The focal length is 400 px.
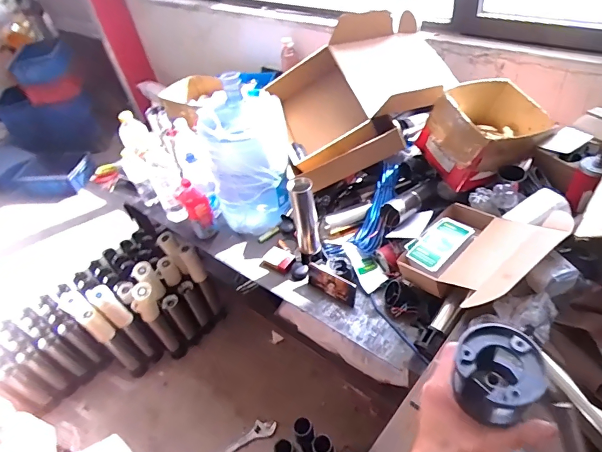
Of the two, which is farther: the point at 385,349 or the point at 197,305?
the point at 197,305

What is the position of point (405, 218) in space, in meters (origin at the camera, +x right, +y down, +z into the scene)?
(0.306, -0.021, 1.159)

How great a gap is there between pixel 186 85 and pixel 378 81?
3.990ft

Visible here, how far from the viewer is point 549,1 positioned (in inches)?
53.43

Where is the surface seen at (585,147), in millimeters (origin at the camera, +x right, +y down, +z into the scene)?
(855, -235, 1147)

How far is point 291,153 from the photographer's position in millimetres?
1334

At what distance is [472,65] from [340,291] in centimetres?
107.2

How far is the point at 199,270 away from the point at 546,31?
5.233ft

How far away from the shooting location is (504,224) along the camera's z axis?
1009 mm

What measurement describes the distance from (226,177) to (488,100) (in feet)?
2.964

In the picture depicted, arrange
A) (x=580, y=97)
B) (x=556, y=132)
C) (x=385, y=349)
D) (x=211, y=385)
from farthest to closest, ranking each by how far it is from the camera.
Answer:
(x=211, y=385) > (x=580, y=97) > (x=556, y=132) > (x=385, y=349)

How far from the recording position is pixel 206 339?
70.19 inches

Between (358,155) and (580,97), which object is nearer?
(358,155)

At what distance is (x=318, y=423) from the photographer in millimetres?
1493

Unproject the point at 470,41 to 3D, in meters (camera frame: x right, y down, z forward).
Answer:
(0.662, -0.720, 1.523)

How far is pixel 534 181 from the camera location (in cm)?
112.2

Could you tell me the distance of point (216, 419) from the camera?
1.592 metres

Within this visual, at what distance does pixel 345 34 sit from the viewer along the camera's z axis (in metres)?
1.416

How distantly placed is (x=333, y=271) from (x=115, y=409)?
1.108 metres

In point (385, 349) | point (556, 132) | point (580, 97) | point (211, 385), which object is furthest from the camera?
point (211, 385)

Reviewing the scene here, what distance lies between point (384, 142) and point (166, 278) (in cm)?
103.4

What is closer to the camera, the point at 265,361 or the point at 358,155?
the point at 358,155

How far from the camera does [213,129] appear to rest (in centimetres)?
119.2
